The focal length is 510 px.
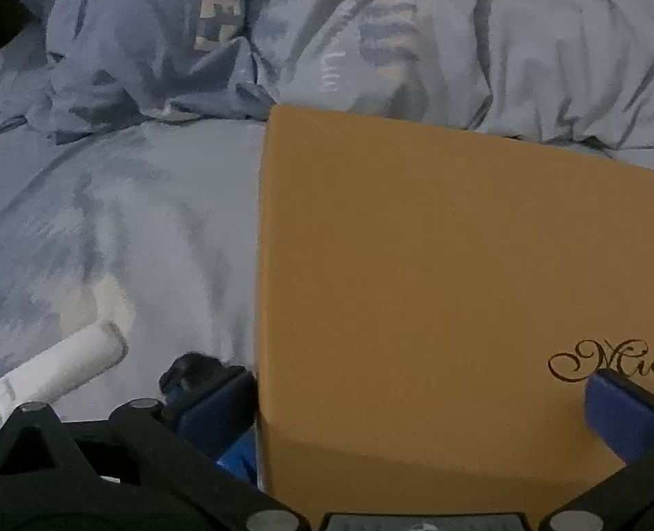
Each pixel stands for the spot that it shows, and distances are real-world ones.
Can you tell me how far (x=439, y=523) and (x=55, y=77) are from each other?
73.4cm

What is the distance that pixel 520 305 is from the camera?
0.477 ft

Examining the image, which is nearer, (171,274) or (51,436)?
(51,436)

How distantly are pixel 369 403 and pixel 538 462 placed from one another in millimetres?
46

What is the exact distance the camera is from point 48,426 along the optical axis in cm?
8.4

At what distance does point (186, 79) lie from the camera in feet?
2.031

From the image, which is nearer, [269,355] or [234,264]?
[269,355]

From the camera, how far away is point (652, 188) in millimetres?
205

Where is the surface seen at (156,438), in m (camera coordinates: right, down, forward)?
(-0.032, 0.031, 0.086)

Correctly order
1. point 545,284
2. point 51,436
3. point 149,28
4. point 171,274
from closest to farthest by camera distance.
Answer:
1. point 51,436
2. point 545,284
3. point 171,274
4. point 149,28

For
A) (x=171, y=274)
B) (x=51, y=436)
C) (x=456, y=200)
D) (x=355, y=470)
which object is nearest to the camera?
(x=51, y=436)

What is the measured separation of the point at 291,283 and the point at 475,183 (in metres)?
0.082

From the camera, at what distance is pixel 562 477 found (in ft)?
0.370

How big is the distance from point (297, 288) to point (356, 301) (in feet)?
0.055

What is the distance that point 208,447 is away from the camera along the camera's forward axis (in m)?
0.109

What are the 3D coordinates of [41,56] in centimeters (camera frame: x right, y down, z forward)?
(-51.5, -34.5, 73.6)

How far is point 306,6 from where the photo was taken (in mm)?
631

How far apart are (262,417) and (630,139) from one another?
0.735 m

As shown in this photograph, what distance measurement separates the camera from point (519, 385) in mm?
129

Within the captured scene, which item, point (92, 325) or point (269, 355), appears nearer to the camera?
point (269, 355)

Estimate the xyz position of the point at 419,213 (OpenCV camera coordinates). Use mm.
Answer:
(30, -17, 166)

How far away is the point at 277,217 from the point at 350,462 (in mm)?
79

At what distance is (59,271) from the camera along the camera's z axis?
0.452 metres
